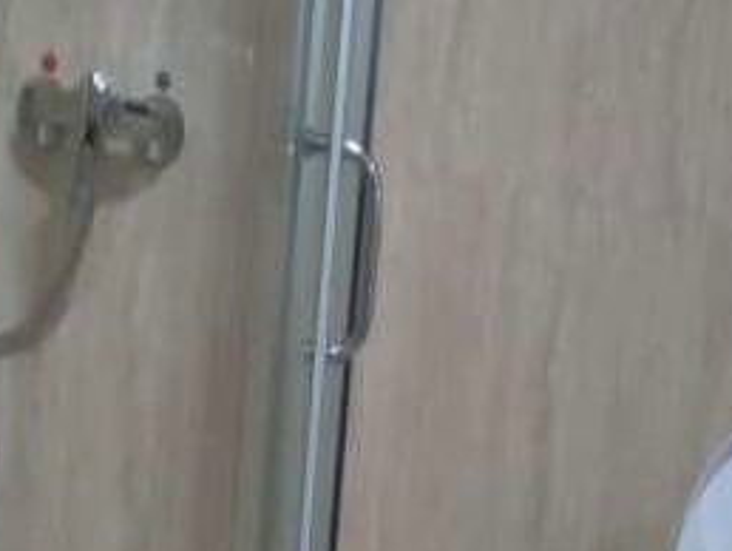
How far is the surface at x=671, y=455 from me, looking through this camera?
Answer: That's 53.2 in.
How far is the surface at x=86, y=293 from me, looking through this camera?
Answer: That's 45.7 in.
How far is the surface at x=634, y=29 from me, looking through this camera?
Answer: That's 53.8 in.
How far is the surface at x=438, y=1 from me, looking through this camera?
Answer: That's 50.9 in.
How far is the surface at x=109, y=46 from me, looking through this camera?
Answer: That's 46.5 in.
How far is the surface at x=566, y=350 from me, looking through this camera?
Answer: That's 51.9 in.
